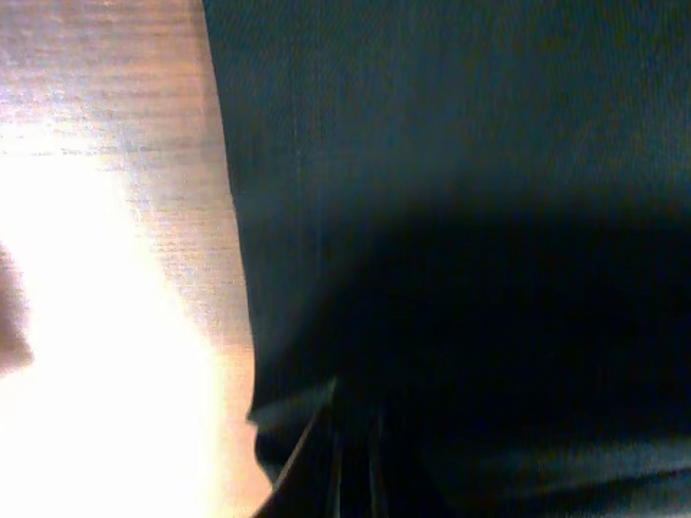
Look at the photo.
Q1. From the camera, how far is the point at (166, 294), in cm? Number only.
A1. 12.8

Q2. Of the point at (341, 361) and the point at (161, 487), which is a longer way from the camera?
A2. point at (161, 487)

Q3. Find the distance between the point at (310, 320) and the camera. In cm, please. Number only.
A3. 13.1

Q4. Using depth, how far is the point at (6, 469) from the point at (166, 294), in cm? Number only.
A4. 13.9

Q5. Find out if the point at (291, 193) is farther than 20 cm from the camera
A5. no

